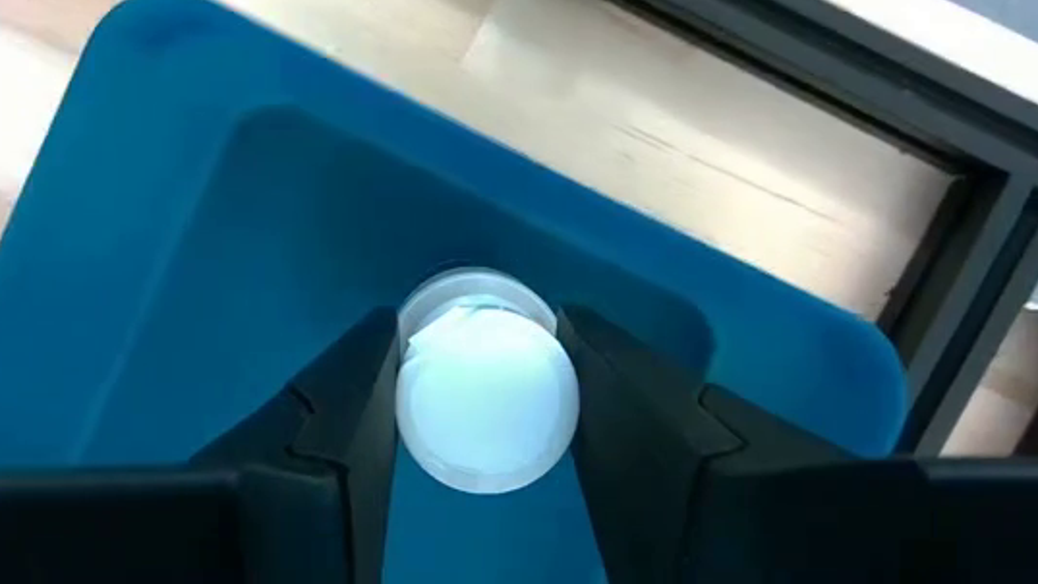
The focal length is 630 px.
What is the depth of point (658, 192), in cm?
19.2
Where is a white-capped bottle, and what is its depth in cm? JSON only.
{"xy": [488, 399], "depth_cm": 9.0}
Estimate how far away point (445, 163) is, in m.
0.19
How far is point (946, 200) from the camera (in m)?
0.19
